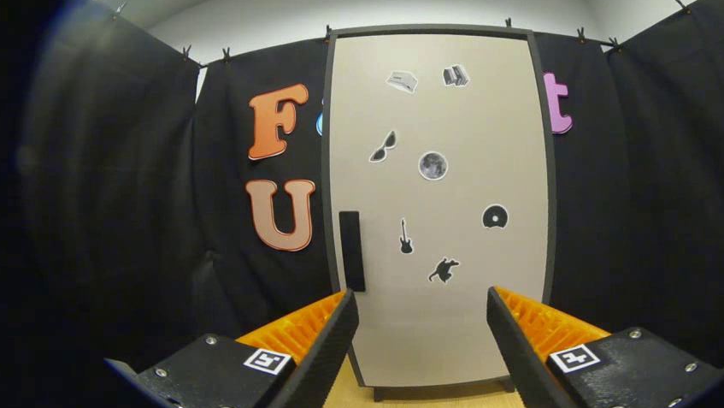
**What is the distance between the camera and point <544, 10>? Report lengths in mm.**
947

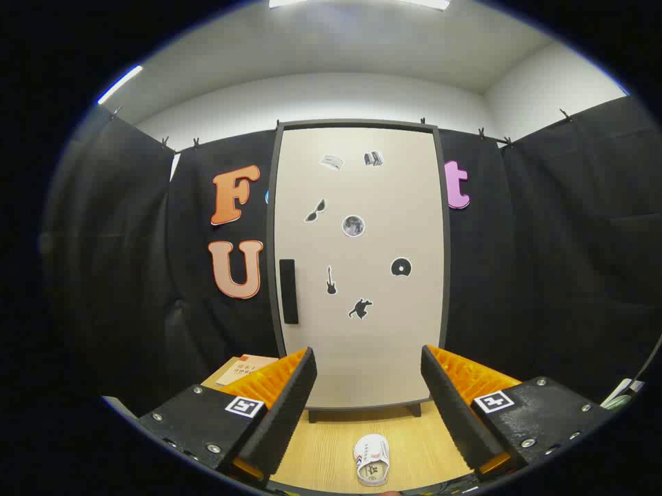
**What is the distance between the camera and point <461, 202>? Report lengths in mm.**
991

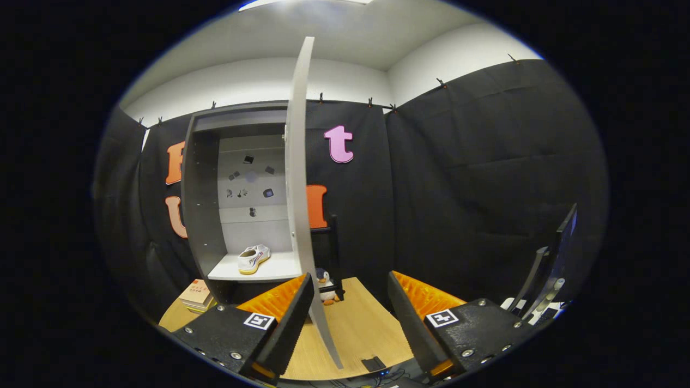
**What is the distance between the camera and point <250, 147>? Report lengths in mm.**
713

